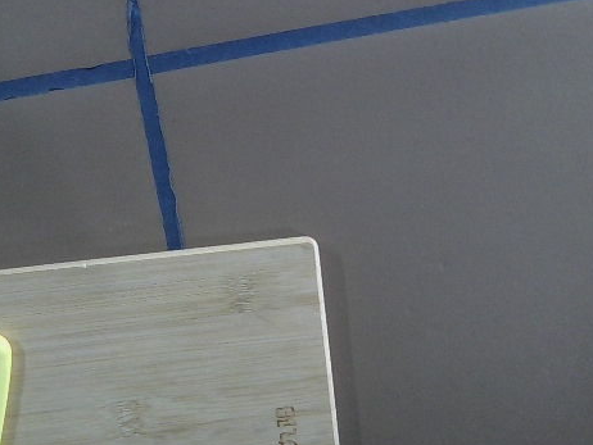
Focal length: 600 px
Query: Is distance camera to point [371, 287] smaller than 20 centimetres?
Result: No.
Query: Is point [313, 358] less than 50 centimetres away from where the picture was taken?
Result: Yes.
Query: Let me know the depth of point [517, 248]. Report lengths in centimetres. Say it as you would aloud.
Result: Thirty-four centimetres.
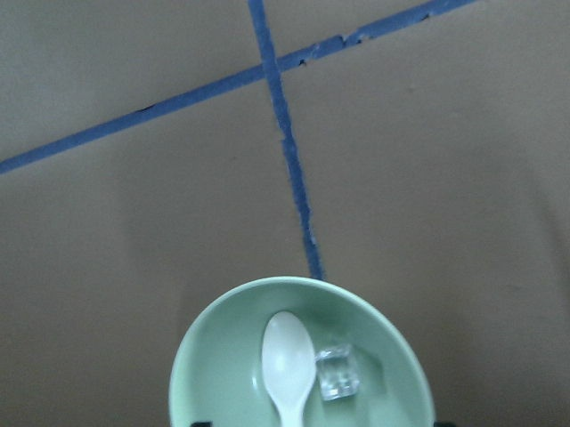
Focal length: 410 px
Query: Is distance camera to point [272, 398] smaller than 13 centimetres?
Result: No.
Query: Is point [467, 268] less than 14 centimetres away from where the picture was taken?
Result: No.
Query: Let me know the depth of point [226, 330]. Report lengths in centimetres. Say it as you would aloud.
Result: Twenty-seven centimetres.
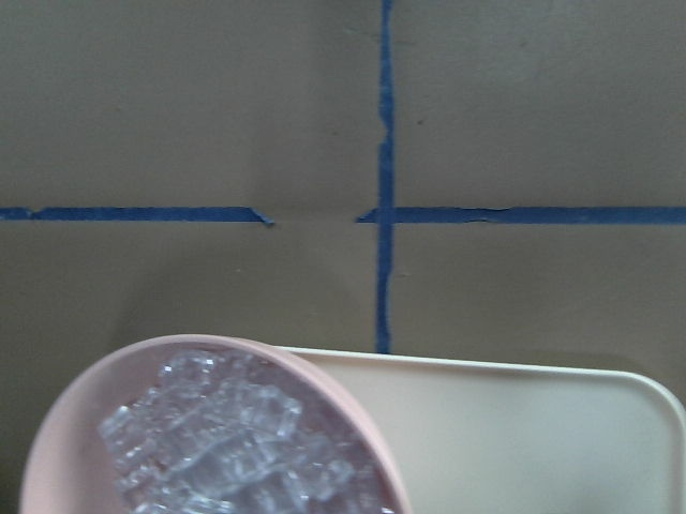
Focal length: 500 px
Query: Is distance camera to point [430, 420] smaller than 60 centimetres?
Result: Yes.
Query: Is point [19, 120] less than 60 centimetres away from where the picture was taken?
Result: Yes.
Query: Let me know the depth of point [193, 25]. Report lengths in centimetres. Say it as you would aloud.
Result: Thirty-four centimetres.
